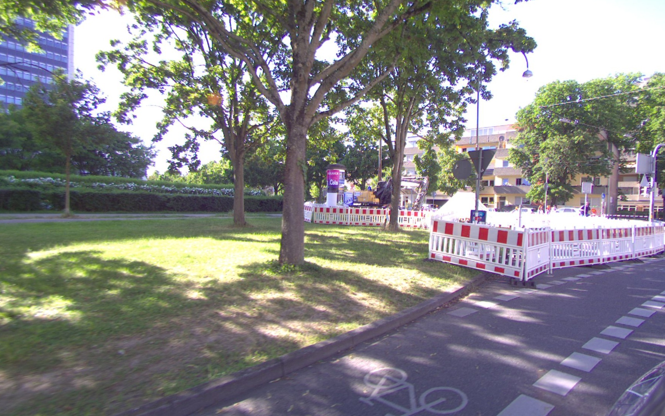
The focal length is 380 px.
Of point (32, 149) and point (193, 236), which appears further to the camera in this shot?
point (32, 149)

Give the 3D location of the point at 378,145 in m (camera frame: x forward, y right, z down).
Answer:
(40.19, 4.95, -6.40)

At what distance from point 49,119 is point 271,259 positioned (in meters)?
16.2

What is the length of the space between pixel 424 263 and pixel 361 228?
33.2 feet

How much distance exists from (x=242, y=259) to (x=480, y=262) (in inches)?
204

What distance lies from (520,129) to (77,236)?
5925 centimetres

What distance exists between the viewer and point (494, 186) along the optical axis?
60.6 m

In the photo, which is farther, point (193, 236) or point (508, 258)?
point (193, 236)

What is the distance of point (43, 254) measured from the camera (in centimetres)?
839

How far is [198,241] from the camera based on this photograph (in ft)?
37.3

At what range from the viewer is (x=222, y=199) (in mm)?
30188

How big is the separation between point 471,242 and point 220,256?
6147 millimetres

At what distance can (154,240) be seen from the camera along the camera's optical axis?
11297 millimetres

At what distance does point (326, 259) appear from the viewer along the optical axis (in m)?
8.45

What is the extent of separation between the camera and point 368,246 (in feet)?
36.2

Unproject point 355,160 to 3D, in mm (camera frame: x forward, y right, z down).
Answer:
(39058, 2405, -4704)

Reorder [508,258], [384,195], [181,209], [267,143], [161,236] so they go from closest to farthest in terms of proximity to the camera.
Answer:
[508,258]
[161,236]
[181,209]
[384,195]
[267,143]

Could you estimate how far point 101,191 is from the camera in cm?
2401

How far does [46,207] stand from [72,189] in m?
1.86

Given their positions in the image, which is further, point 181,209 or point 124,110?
point 181,209

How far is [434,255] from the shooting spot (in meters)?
8.80

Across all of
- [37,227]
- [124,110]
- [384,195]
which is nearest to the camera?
[37,227]

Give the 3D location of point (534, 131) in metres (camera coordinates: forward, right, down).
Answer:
(50.88, 27.57, -10.03)
